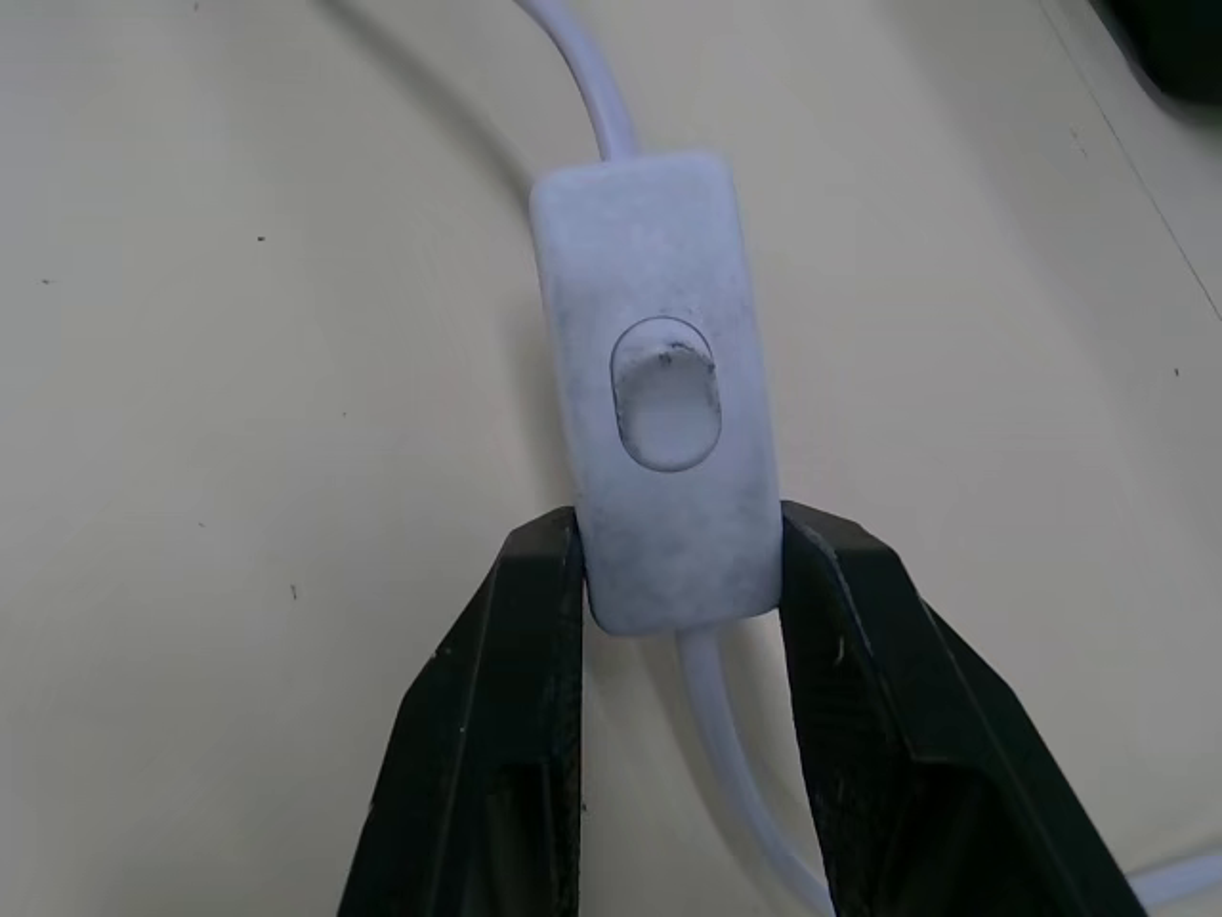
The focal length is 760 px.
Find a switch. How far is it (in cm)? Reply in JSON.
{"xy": [652, 392], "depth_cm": 8.3}
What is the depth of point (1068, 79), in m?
0.223
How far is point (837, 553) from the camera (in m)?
0.074
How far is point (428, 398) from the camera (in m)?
0.126
